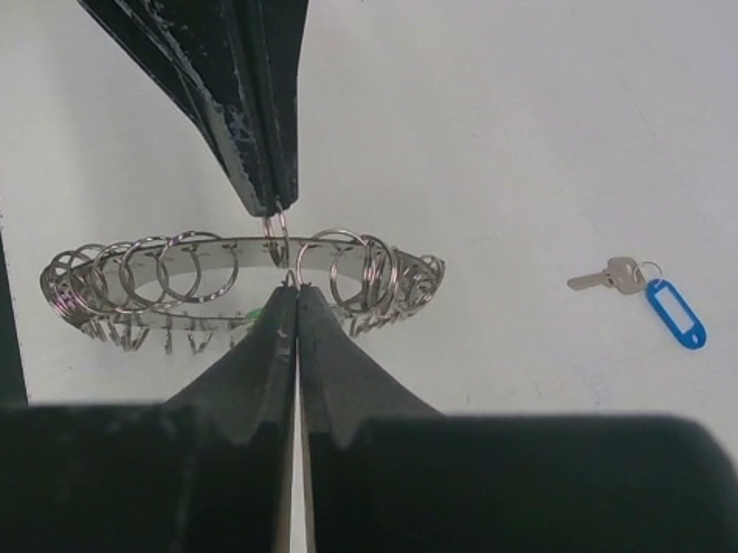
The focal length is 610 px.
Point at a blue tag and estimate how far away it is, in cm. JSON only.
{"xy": [664, 298], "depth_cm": 38.2}
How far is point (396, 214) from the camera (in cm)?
37.9
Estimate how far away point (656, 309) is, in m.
0.379
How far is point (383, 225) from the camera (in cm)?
37.5
